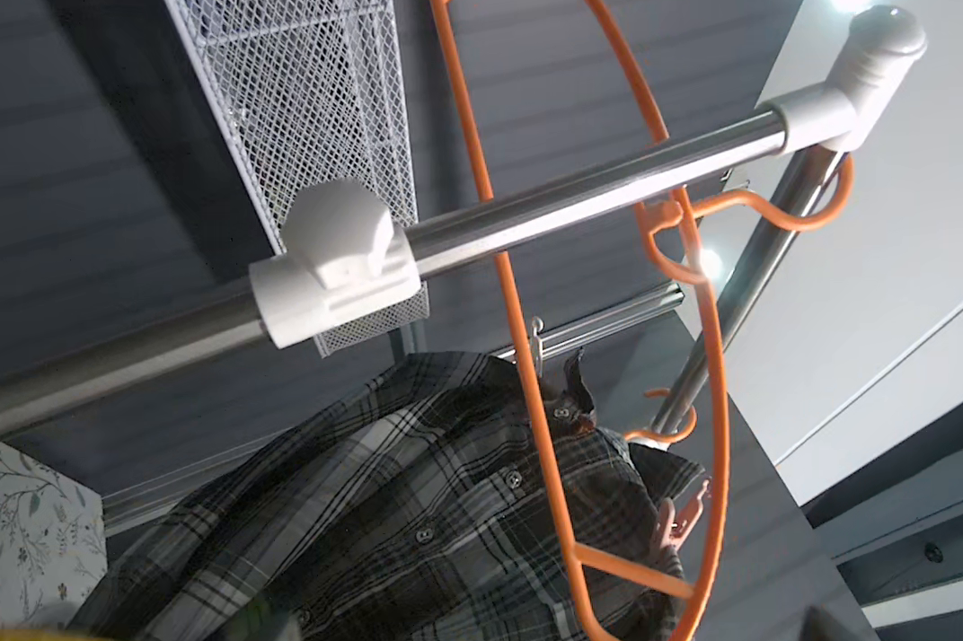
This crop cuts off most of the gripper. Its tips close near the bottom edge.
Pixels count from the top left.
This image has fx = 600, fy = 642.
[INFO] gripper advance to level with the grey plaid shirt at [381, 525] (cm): 29
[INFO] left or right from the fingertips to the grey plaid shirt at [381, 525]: left
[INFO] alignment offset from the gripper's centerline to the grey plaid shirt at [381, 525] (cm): 13 left; 28 down
